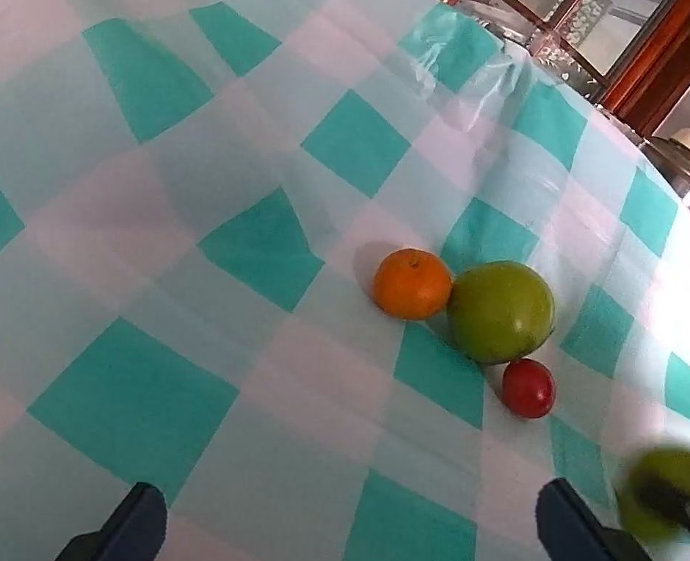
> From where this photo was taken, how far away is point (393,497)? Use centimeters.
It's about 15.7 cm away.
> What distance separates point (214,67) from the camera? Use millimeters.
223 mm.
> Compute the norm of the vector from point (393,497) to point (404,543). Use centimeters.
About 1.9 cm.
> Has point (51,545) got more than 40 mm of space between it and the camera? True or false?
true
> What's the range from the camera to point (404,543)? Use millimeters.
About 142 mm.
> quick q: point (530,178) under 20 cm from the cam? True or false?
false
